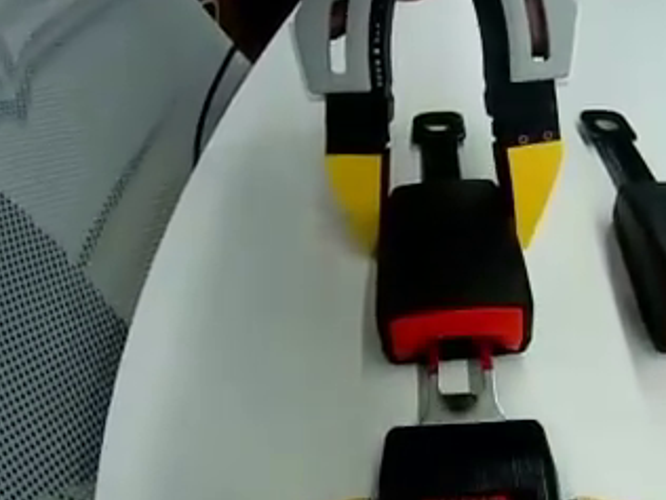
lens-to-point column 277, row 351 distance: 0.174 m.
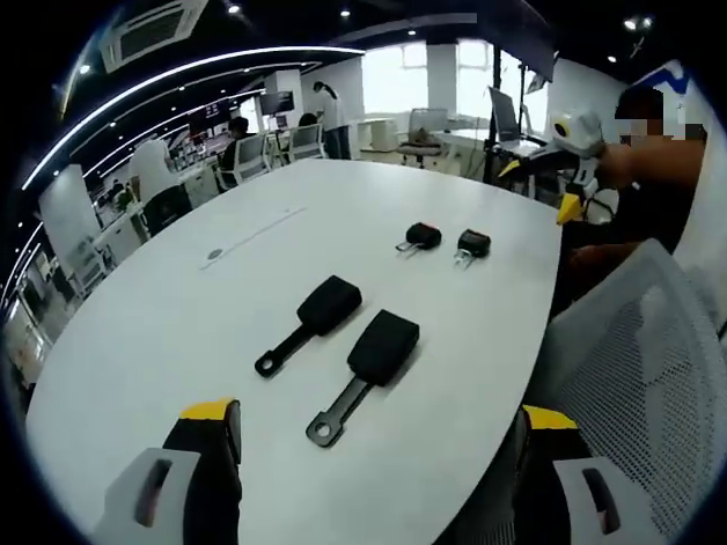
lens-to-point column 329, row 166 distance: 0.908 m.
